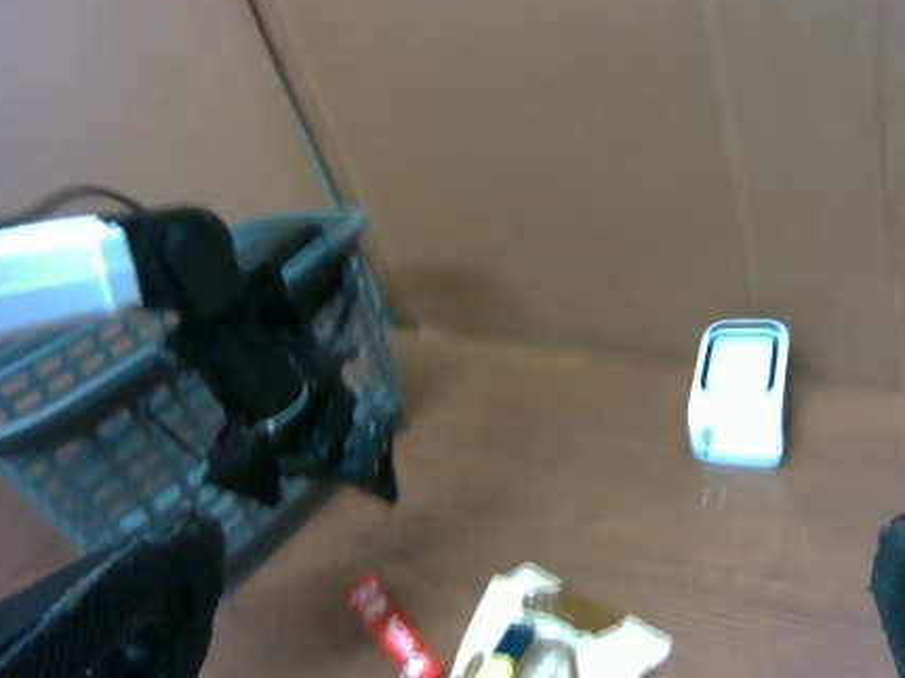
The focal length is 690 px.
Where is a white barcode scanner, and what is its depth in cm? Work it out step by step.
Location: (741, 382)
Endpoints: (736, 465), (741, 318)
Apparent size = √((741 − 736)² + (465 − 318)²) = 147 px
True size ≈ 15.1 cm
Distance = focal length × true size ÷ apparent size = 690 × 15.1 ÷ 147 = 70.9 cm
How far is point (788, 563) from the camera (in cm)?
55.4
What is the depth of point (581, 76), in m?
0.728
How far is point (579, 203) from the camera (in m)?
0.824
